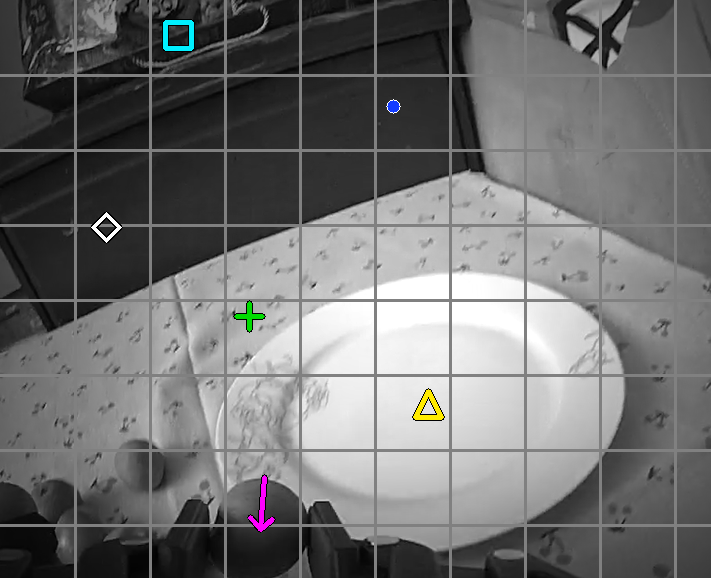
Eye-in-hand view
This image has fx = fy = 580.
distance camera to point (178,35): 24 in
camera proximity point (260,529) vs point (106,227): point (260,529)
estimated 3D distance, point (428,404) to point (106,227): 14 in
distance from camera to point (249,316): 16 in
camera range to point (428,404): 11 in
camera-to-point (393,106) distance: 20 in
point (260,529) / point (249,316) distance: 11 in
